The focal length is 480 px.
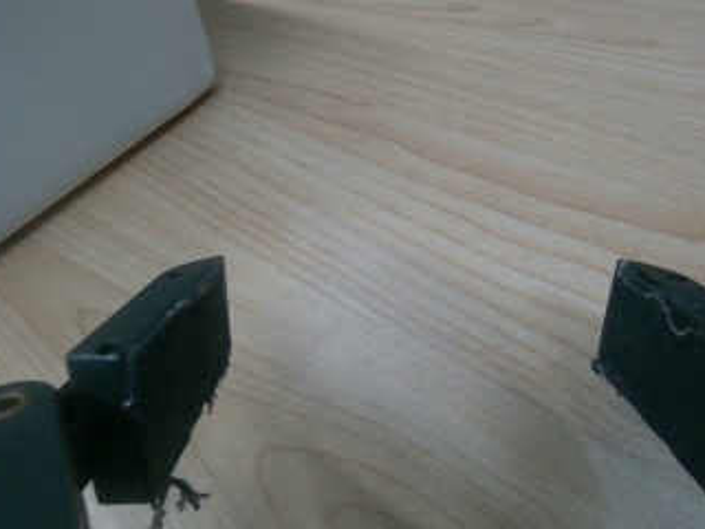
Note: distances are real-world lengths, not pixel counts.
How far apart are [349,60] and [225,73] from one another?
0.192ft

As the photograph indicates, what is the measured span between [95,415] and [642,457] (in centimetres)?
10.9

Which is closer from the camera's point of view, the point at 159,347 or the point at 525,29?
the point at 159,347

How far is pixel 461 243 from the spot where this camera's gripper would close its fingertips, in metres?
0.043

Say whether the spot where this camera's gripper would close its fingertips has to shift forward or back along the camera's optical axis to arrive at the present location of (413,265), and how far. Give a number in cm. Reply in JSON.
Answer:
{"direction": "forward", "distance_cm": 3.2}

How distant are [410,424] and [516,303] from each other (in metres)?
0.045

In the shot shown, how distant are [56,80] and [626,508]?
199mm

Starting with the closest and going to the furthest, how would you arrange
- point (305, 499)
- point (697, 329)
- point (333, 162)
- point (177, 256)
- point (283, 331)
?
1. point (697, 329)
2. point (305, 499)
3. point (283, 331)
4. point (177, 256)
5. point (333, 162)

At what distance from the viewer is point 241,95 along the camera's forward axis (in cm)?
21.3

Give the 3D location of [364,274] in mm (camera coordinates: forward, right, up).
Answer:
(144, 4, -3)

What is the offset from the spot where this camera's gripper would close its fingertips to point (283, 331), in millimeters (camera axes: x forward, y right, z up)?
(23, -32, -12)

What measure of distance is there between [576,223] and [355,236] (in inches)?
2.72

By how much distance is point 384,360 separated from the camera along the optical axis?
0.413 feet

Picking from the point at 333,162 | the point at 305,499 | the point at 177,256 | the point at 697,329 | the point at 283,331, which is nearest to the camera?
the point at 697,329

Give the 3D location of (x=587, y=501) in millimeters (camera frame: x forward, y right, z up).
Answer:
(100, 50, -51)

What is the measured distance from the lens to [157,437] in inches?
2.78

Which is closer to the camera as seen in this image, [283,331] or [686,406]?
[686,406]

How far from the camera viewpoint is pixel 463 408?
0.116 m

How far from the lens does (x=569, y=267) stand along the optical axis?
5.39 inches

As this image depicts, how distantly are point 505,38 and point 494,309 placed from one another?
5.89 inches

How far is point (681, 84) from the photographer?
0.599 feet

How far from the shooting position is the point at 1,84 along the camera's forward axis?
14.5 cm

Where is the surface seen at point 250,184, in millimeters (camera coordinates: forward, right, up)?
(176, -37, 29)

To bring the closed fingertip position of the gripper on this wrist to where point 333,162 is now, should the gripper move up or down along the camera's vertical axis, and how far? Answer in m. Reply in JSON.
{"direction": "up", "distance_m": 0.044}

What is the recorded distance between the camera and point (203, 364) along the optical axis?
86 mm

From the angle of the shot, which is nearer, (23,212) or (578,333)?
(578,333)

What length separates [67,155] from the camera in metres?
0.170
